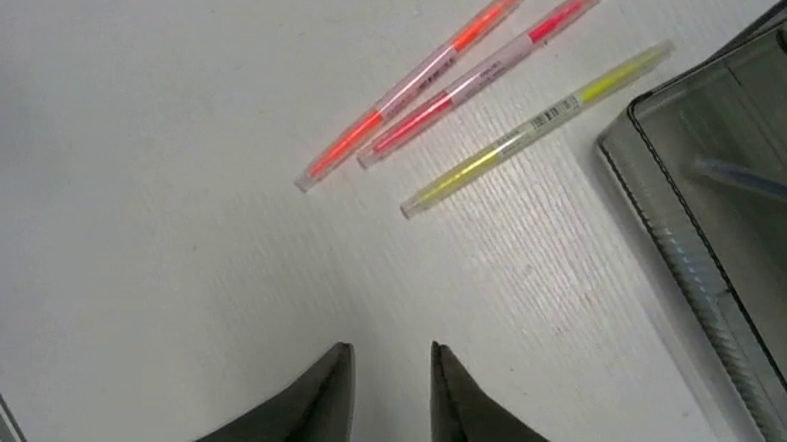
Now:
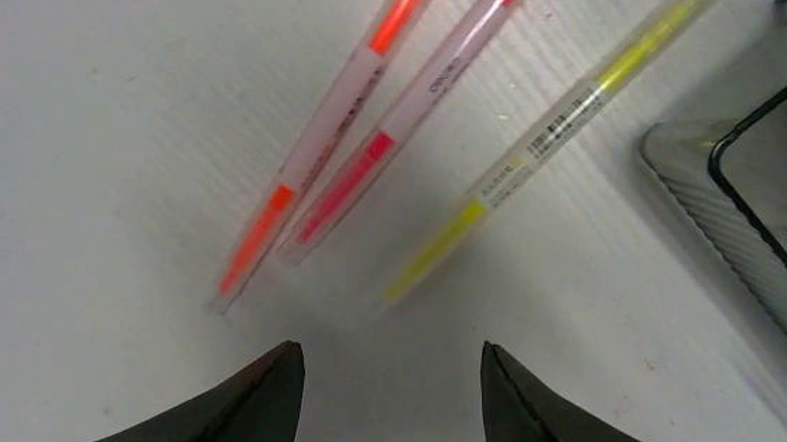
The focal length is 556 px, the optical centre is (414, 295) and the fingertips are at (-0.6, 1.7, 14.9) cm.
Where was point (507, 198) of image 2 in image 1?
[513, 154]
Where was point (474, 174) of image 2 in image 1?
[495, 136]
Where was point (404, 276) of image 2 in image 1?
[435, 191]
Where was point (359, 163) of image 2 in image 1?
[426, 110]
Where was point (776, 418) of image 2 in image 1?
[671, 359]
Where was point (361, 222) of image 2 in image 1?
[416, 149]
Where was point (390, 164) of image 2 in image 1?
[445, 116]
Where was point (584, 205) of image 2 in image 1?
[559, 171]
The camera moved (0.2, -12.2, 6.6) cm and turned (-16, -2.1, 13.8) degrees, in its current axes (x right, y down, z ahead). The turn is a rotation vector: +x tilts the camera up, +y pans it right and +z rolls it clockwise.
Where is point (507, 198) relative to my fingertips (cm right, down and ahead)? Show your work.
Same point in image 1: (513, 154)
Lens distortion: small
With the camera's turn undone = (513, 154) rotated by (16, 2.1, -13.8) degrees = (486, -55)
Shift in y = -55 - 198 = -253 px
Pixels from centre = -55 - 295 = -350 px
Depth = (focal length * move down - pixels from centre * move ahead) / shift = (556 * (-12.2) - (-350) * 6.6) / (-253) = (-6783.2 - (-2310)) / (-253) = -4473.2 / (-253) = 17.7 cm
Right of the camera = (x - centre x) * depth / focal length = (507 - 414) * 17.7 / 556 = 3.0 cm
Down from the camera = (y - centre y) * depth / focal length = (198 - 295) * 17.7 / 556 = -3.1 cm
Offset = (right, down, depth) - fingertips = (3.0, -3.1, 17.7) - (-0.6, 1.7, 14.9) = (3.6, -4.8, 2.8) cm
Would closing now pinch that exact spot? no
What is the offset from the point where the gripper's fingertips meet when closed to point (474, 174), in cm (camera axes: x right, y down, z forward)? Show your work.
Same point in image 1: (495, 136)
Lens distortion: small
With the camera's turn undone = (495, 136) rotated by (16, 2.1, -13.8) degrees = (462, -72)
Shift in y = -72 - 174 = -246 px
Pixels from centre = -72 - 295 = -367 px
Depth = (focal length * move down - pixels from centre * move ahead) / shift = (556 * (-12.2) - (-367) * 6.6) / (-246) = (-6783.2 - (-2422.2)) / (-246) = -4361 / (-246) = 17.7 cm
Right of the camera = (x - centre x) * depth / focal length = (474 - 414) * 17.7 / 556 = 1.9 cm
Down from the camera = (y - centre y) * depth / focal length = (174 - 295) * 17.7 / 556 = -3.9 cm
Offset = (right, down, depth) - fingertips = (1.9, -3.9, 17.7) - (-0.6, 1.7, 14.9) = (2.5, -5.6, 2.8) cm
Would closing now pinch that exact spot? no
